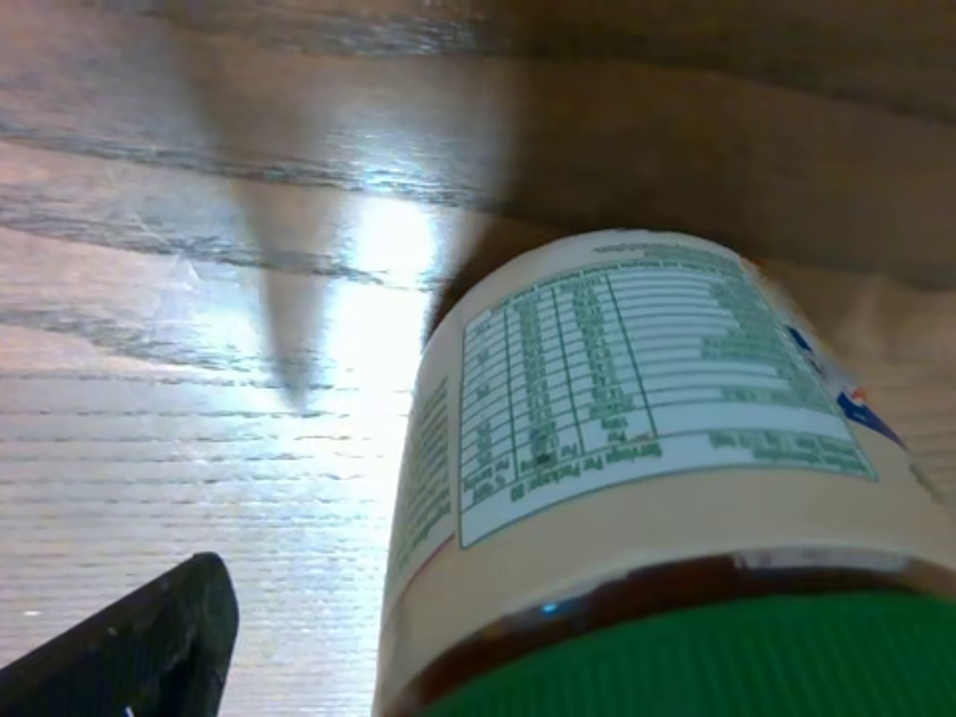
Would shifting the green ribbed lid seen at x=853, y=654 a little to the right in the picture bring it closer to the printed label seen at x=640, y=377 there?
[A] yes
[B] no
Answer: [B] no
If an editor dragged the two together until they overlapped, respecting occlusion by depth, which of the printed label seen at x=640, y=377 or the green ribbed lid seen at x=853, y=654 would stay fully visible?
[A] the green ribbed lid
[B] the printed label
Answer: [A] the green ribbed lid
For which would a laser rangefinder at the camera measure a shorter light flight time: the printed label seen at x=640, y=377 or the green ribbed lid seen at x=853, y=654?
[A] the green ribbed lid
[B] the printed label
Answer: [A] the green ribbed lid
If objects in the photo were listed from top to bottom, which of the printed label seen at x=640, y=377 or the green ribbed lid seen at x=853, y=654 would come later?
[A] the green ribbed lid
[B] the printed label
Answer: [A] the green ribbed lid
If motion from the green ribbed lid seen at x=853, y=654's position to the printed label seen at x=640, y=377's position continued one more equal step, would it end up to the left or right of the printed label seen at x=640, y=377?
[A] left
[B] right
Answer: [A] left
